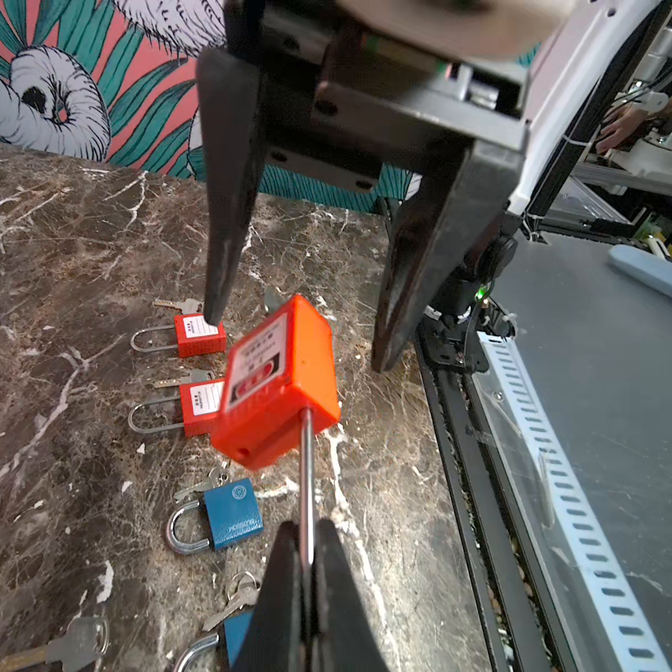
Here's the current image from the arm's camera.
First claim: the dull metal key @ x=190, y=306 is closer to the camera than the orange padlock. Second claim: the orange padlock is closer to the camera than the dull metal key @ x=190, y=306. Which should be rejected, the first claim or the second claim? the first claim
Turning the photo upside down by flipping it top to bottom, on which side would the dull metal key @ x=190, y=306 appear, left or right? left
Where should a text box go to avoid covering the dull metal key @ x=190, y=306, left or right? right
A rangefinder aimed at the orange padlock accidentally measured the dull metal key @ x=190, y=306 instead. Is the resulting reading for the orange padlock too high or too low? too high
